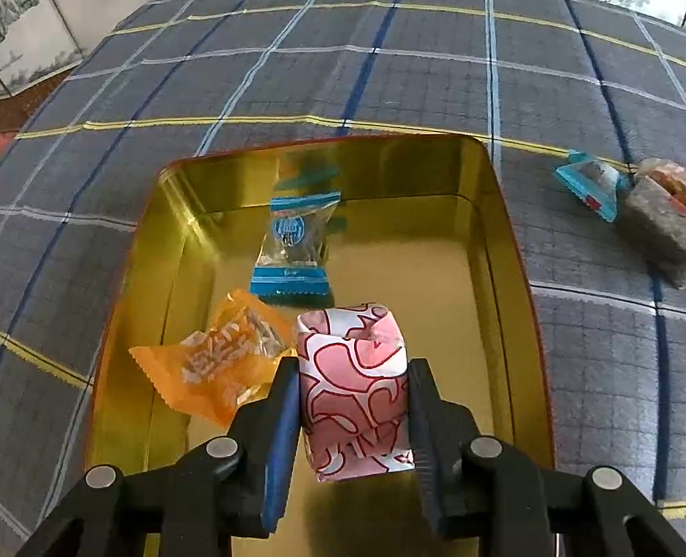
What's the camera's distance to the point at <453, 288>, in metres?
Depth: 0.201 metres.
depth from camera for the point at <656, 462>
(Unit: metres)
The depth is 0.139 metres.
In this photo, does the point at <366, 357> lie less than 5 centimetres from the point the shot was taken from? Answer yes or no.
No
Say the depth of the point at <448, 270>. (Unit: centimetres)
The depth is 20.6 centimetres.
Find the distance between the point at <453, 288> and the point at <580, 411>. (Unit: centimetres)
They're about 8.9 centimetres apart.
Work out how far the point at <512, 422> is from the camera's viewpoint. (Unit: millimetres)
I'd say 159 millimetres.
